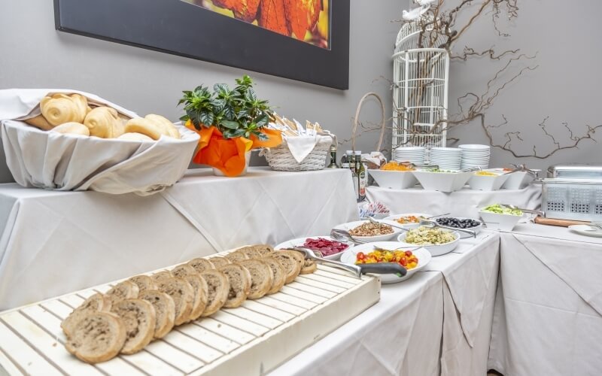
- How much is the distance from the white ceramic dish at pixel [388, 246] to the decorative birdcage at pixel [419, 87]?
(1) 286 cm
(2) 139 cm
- 2
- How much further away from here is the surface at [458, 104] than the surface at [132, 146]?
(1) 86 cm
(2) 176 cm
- 2
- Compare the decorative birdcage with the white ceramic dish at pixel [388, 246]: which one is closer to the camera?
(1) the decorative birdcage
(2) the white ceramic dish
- 2
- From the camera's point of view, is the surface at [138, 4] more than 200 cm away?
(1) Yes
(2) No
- 2
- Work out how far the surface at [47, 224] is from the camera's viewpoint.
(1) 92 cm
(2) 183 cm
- 1
